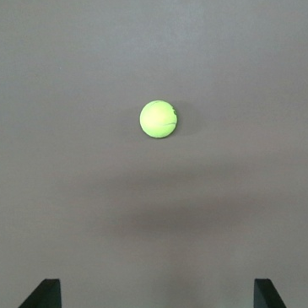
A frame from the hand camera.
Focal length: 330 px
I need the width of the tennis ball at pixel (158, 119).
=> 7 centimeters, roughly.
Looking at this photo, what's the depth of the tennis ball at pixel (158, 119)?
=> I'd estimate 58 centimeters.
